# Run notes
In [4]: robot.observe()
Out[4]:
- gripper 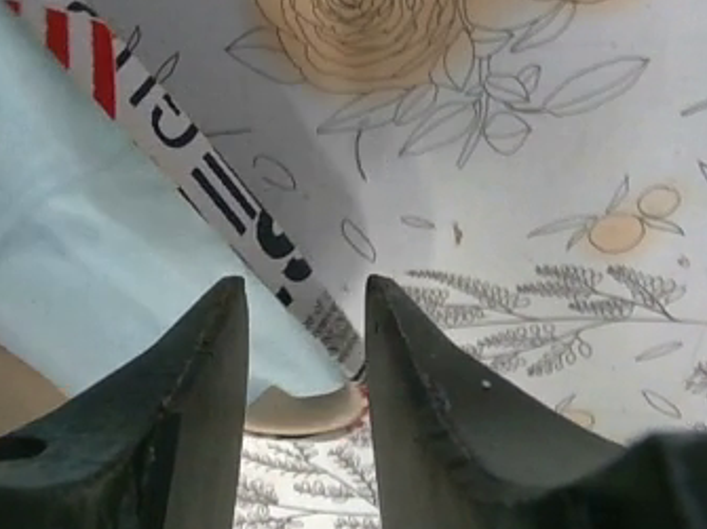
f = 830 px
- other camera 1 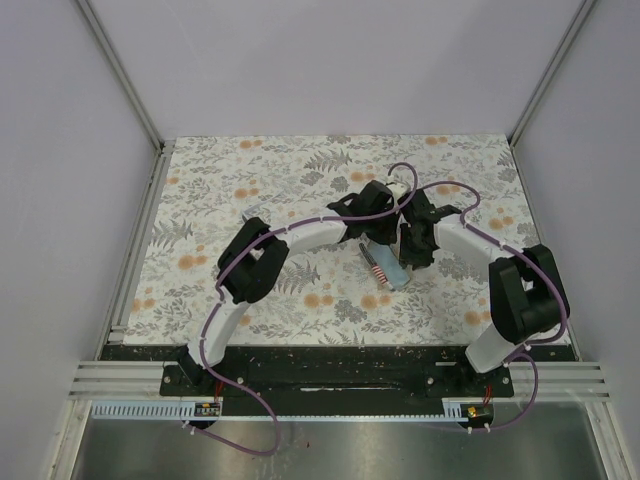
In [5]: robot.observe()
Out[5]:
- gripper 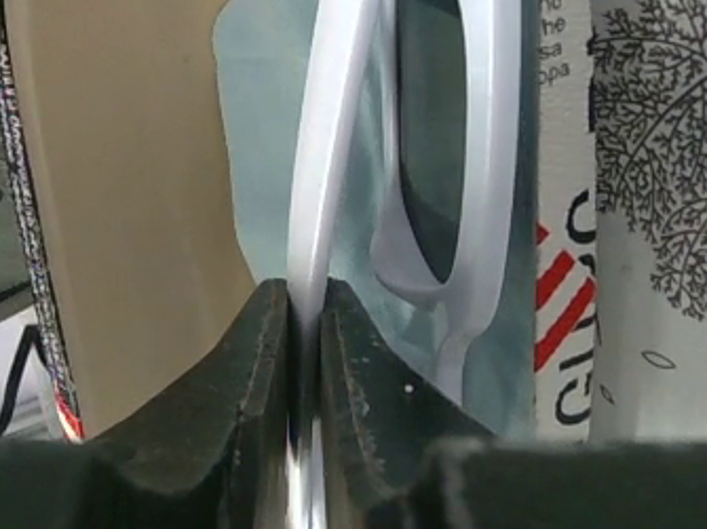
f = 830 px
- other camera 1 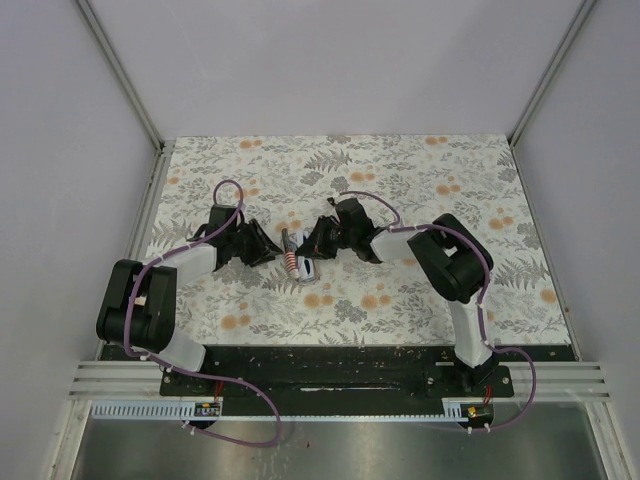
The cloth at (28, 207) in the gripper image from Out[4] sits seventeen centimetres from the camera.
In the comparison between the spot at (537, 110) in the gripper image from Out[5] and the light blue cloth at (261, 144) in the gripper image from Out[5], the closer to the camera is the spot at (537, 110) in the gripper image from Out[5].
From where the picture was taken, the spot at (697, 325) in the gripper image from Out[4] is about twenty centimetres away.
